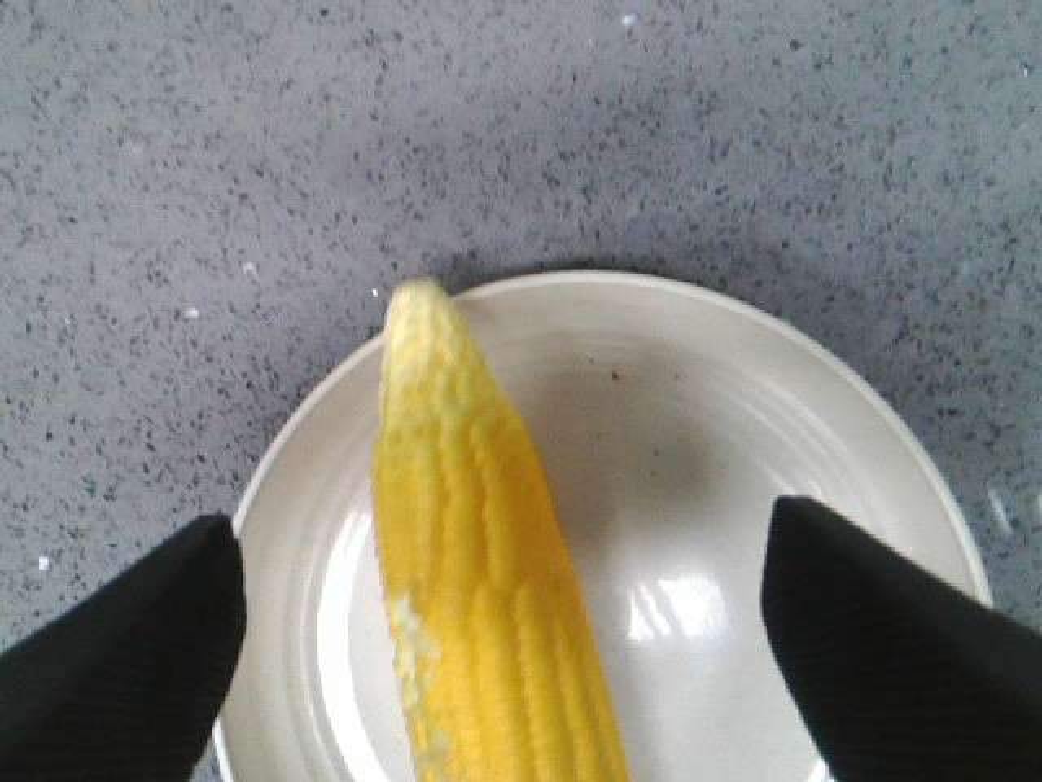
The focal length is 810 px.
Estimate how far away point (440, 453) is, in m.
0.174
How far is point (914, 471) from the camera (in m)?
0.202
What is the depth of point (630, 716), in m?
0.223
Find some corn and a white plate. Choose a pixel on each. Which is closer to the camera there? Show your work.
Corn: at (497, 667), depth ≈ 16.6 cm
White plate: at (678, 408), depth ≈ 22.3 cm
Comparison: 16.6 < 22.3
Closer: corn
